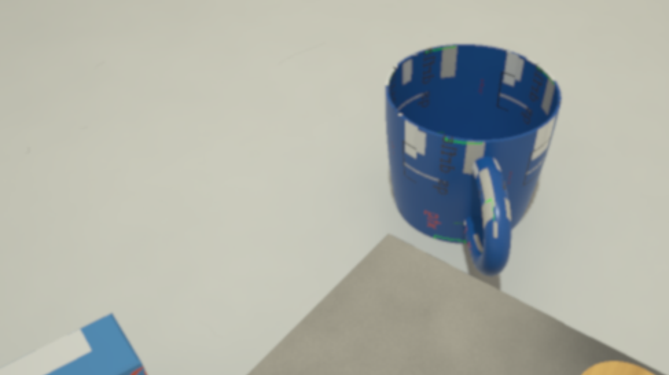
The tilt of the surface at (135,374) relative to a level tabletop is 90°.
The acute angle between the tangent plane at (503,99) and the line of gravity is 4°.
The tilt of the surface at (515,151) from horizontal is 89°.
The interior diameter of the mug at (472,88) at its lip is 0.070 m.
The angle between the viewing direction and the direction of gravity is 49°.
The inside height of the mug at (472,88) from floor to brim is 0.057 m.
